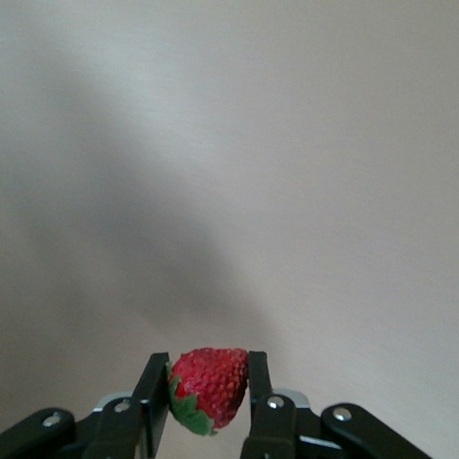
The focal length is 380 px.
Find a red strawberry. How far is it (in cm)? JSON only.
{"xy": [208, 386], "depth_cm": 14.1}
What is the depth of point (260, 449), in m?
0.090
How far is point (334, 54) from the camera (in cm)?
25.3
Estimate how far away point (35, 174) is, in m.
0.255
